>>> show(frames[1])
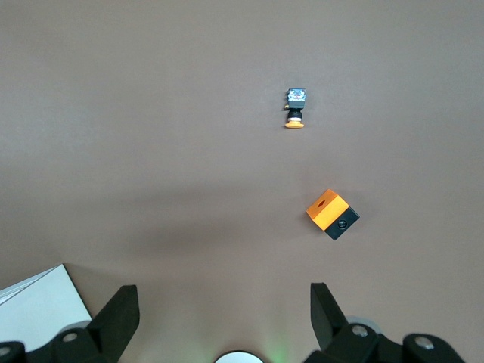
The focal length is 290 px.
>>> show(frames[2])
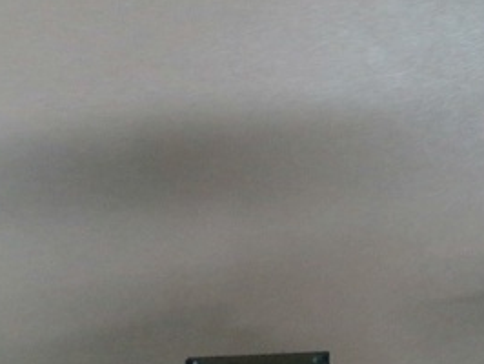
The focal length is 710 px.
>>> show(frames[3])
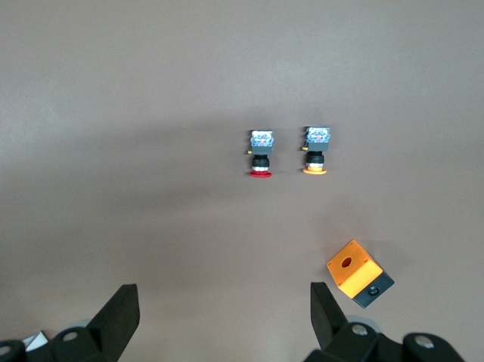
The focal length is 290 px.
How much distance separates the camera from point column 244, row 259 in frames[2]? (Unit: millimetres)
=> 233 mm
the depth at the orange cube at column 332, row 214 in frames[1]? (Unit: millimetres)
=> 581 mm
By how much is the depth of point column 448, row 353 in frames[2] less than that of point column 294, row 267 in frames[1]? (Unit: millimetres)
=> 451 mm
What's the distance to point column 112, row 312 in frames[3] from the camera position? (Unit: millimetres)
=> 123 mm
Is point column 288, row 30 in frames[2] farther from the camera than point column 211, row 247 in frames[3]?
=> no
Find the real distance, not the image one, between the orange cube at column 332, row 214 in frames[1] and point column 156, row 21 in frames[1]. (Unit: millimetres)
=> 533 mm
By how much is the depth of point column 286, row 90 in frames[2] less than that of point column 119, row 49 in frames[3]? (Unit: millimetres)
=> 227 mm
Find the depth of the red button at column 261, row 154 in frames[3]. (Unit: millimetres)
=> 472 mm
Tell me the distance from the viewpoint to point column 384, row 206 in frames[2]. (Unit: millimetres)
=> 226 mm
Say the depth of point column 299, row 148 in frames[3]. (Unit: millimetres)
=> 497 mm
